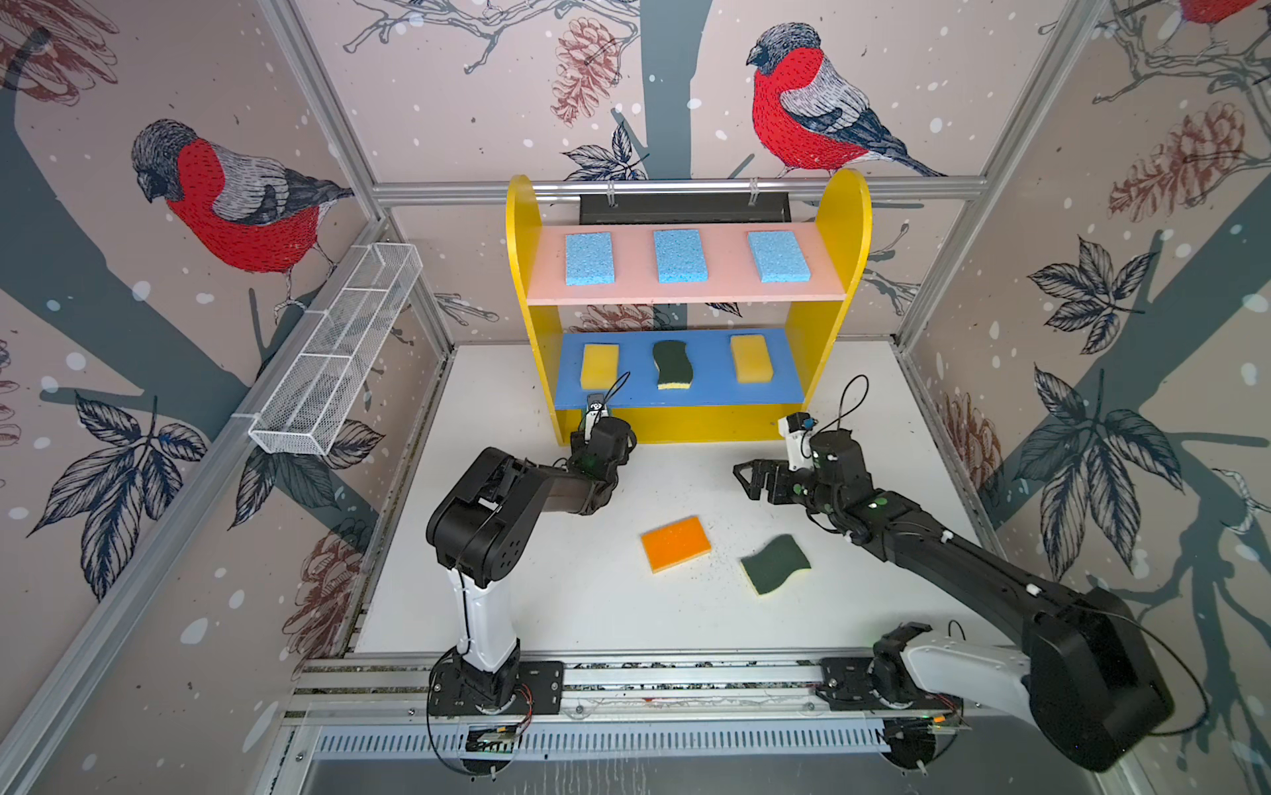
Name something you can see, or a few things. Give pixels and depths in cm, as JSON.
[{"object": "yellow sponge on scourers", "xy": [753, 360], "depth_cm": 97.5}, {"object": "orange topped sponge", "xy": [668, 546], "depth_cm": 88.0}, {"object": "yellow shelf unit", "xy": [652, 385], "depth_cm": 95.4}, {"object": "white wire mesh basket", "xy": [369, 307], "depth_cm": 86.9}, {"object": "aluminium front rail", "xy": [370, 688], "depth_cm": 76.3}]
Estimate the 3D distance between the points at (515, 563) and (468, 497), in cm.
9.3
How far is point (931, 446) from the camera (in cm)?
104.8
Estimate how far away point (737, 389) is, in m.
0.958
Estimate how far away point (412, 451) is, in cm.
108.9
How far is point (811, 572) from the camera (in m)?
0.859
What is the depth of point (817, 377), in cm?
88.6
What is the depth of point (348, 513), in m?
0.898
